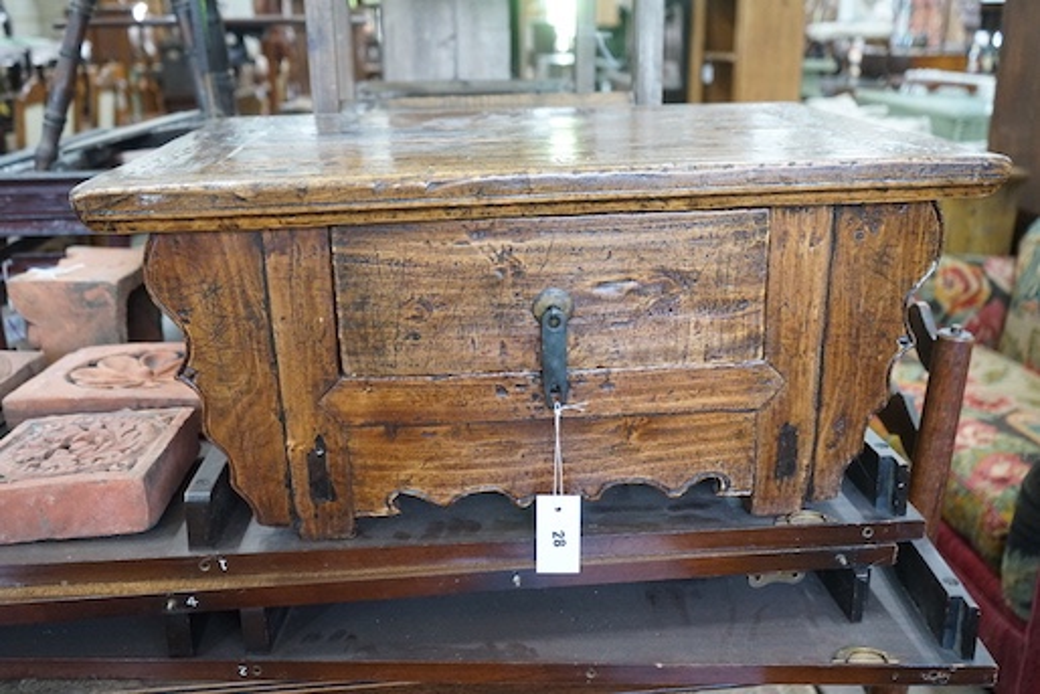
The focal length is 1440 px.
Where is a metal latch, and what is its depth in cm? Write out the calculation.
Position in the image: (553, 340)
Edges: (553, 288), (555, 403)
Apparent span = sqrt((555 - 553)^2 + (403 - 288)^2) = 115 px
True span ≈ 9.6 cm
Distance = focal length * true span / apparent span = 1440 * 9.6 / 115 = 120.2 cm
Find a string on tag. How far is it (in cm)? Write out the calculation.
Position in the image: (557, 442)
Edges: (555, 494), (563, 405)
Apparent span = sqrt((563 - 555)^2 + (494 - 405)^2) = 89 px
True span ≈ 7.8 cm
Distance = focal length * true span / apparent span = 1440 * 7.8 / 89 = 126.2 cm
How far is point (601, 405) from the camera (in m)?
1.24
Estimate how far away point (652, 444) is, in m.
1.26
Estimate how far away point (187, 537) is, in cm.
129.6
